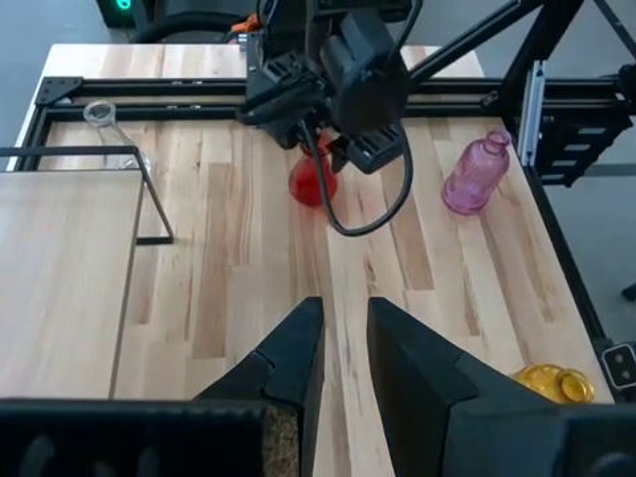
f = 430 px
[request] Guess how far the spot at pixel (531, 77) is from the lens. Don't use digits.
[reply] Twenty-six inches.
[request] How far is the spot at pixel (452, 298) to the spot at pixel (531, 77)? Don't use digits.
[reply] Fifteen inches.
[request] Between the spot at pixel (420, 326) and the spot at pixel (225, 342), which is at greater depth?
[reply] The spot at pixel (225, 342).
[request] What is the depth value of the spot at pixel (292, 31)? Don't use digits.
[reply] Twenty-one inches.
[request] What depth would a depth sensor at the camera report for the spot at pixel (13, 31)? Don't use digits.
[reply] Eighty inches.
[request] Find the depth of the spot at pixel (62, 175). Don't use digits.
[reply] Seventeen inches.
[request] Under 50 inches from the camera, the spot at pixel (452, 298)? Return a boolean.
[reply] True
